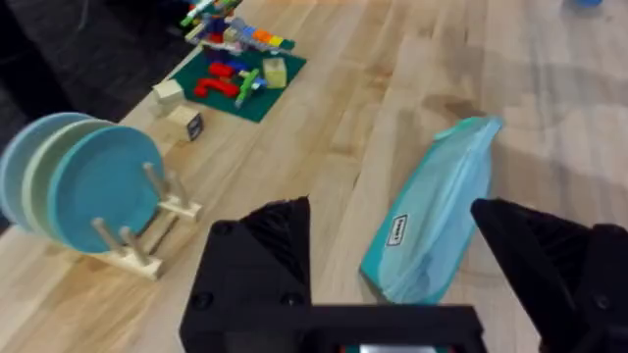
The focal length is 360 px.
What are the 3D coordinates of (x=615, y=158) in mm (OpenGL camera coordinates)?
(402, 29, -472)

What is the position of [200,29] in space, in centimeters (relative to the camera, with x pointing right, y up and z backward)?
(-14.0, 19.1, -45.4)

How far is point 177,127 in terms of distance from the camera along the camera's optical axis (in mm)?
437

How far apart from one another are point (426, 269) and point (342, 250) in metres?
0.090

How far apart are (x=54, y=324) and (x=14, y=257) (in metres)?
0.089

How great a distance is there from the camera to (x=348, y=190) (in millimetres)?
414

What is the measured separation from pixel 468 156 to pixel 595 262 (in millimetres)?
218

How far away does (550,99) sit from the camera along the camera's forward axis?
0.542 meters

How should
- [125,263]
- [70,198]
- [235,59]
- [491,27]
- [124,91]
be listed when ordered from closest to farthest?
[70,198] → [125,263] → [235,59] → [491,27] → [124,91]

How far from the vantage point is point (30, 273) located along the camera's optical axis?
1.094 feet

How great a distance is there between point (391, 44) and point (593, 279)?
56.9cm

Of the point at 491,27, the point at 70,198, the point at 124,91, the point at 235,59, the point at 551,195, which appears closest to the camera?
the point at 70,198

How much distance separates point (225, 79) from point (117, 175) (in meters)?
0.243

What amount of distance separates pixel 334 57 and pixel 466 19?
0.980 feet

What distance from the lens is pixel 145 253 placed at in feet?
1.051

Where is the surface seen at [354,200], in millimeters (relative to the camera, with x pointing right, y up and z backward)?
(49, -23, -406)

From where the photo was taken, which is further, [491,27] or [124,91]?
[124,91]

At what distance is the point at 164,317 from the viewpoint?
315 mm

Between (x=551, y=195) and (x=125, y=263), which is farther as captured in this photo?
(x=551, y=195)

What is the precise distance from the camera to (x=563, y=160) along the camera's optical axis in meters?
0.464

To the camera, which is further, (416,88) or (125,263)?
(416,88)

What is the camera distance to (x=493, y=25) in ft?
2.212

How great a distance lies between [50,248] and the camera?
35.0cm
